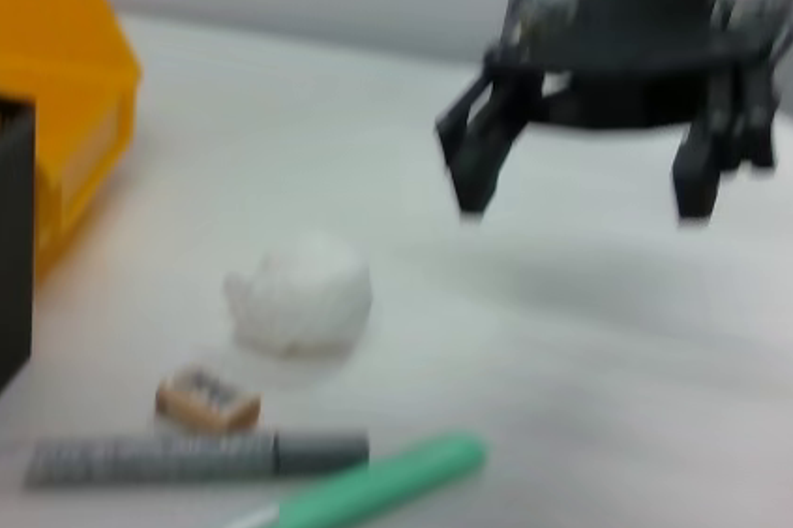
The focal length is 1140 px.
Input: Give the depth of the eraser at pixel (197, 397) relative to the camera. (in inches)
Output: about 15.9 inches
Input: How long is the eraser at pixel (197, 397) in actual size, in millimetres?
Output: about 35 millimetres
